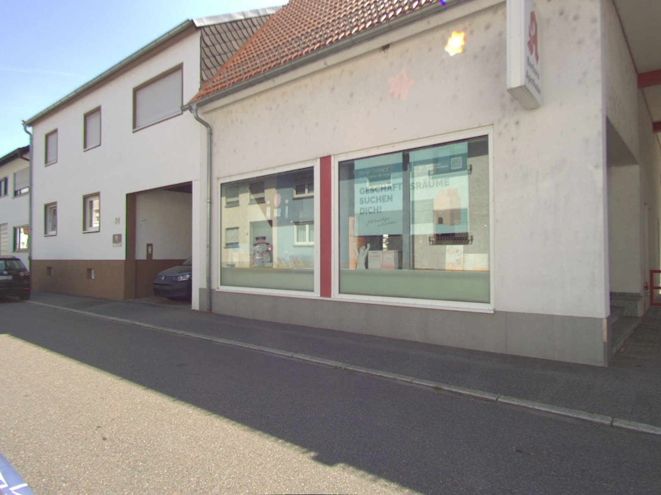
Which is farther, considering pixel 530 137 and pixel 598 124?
pixel 530 137

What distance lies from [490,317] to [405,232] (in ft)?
6.32

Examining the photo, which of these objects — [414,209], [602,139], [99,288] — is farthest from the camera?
[99,288]

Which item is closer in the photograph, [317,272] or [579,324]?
[579,324]

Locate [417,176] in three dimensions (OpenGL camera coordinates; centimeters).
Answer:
(145, 117, -701)

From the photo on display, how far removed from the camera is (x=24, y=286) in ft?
45.9

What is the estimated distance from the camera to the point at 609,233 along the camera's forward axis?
5333 mm

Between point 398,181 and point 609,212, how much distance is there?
3.04 m

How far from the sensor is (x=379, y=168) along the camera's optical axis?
24.4 feet

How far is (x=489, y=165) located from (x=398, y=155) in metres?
1.55

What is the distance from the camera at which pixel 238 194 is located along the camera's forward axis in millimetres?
10598

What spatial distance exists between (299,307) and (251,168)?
3330 millimetres

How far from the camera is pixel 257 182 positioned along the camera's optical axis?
445 inches

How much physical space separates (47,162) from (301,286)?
15.4 metres

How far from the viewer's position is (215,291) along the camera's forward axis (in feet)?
33.0

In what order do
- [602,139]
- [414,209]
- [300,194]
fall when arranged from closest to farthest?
[602,139] < [414,209] < [300,194]

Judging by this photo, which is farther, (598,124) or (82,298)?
(82,298)

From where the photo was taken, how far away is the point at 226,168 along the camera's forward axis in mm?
9935

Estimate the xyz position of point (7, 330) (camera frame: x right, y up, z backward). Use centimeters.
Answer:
(-676, -170, -833)

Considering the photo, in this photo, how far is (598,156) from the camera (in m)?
5.45

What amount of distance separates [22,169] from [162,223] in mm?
11881

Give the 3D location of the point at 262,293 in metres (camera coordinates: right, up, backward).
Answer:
(-1.53, -1.00, -9.17)

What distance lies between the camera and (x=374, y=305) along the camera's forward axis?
7.36 meters
